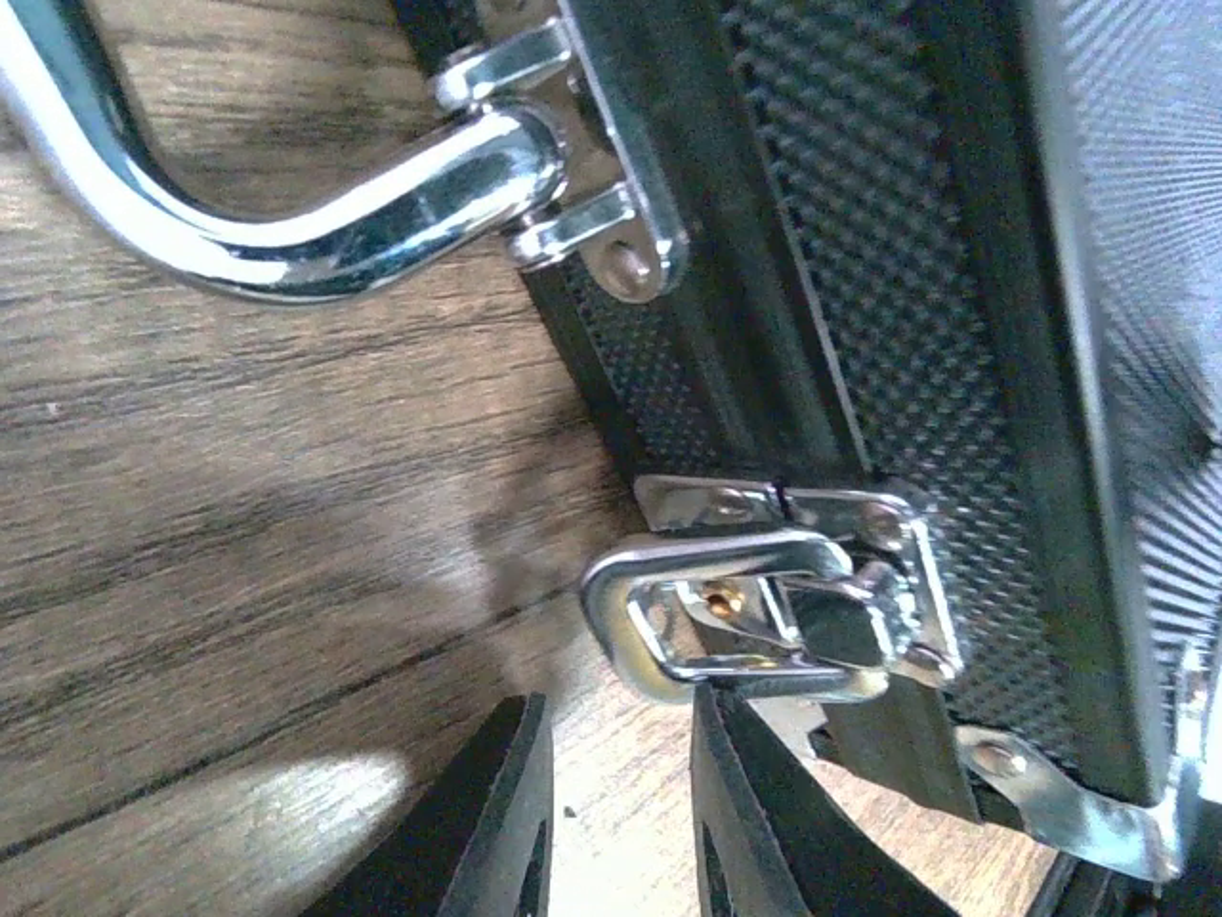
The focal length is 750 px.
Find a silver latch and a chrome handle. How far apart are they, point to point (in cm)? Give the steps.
Silver latch: pixel (760, 587), depth: about 9.2 cm
Chrome handle: pixel (485, 170), depth: about 6.7 cm
Gap across the image: about 5.1 cm
Depth gap = 9.2 - 6.7 = 2.5 cm
Total distance = sqrt(gap across the image^2 + depth gap^2) = sqrt(5.1^2 + 2.5^2) = 5.7 cm
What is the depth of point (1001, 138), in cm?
5.4
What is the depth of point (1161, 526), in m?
0.078
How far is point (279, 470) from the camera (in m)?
0.077
